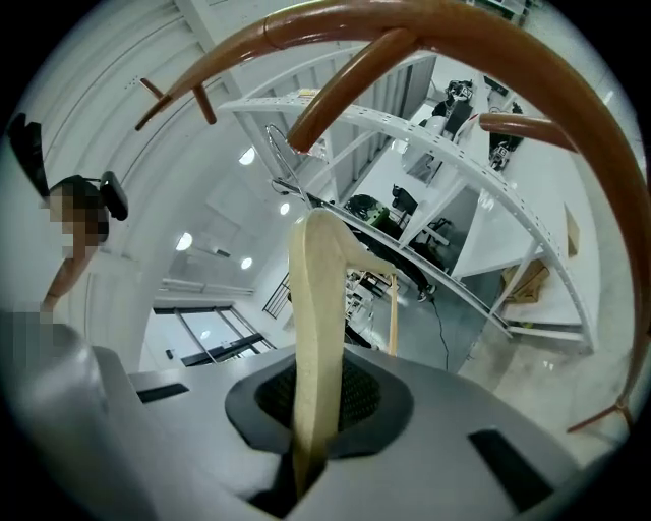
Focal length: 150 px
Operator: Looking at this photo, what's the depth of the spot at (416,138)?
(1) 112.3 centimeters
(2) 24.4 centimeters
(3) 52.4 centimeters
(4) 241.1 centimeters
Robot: (2)
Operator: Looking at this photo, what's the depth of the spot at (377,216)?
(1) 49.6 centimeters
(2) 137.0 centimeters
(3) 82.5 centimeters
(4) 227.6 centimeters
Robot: (2)
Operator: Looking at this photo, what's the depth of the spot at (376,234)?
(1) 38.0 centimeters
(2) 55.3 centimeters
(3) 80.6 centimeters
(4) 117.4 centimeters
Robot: (3)
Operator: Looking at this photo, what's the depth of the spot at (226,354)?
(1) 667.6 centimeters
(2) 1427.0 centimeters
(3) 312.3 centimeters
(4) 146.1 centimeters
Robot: (3)
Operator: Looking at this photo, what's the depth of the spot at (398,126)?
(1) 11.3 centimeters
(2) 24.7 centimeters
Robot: (2)
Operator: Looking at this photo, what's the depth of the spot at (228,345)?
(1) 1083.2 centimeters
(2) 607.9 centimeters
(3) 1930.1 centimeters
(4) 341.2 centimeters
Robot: (4)
